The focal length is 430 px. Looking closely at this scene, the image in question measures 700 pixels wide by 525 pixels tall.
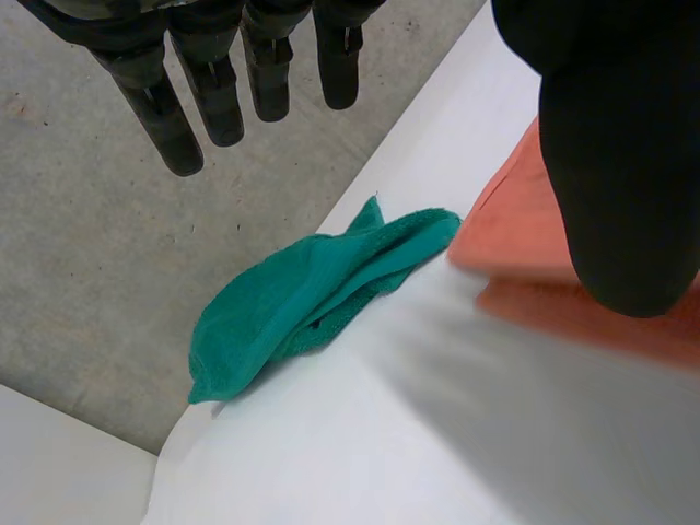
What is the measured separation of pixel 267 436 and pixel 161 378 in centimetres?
36.3

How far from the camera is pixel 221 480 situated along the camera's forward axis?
15.17 inches

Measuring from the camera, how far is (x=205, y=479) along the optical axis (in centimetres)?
41.9

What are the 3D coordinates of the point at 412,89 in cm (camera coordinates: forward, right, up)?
(70.1, 10.1, 29.0)

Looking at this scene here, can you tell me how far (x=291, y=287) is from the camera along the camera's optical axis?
14.83 inches

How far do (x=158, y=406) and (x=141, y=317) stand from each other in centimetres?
14.3

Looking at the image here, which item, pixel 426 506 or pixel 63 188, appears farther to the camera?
pixel 63 188

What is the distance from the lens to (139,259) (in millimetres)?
614

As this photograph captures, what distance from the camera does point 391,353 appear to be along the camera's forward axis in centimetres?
29.0

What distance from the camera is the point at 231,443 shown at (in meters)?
0.417

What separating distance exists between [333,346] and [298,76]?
0.454 meters

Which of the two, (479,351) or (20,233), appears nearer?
(479,351)

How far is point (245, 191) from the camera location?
64.6 cm

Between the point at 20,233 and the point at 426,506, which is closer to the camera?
the point at 426,506

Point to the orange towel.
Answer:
(509, 224)

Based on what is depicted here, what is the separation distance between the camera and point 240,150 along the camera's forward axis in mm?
633

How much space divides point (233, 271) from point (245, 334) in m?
0.261

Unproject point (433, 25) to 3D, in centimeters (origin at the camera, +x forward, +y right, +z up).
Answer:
(69.5, 13.5, 39.2)
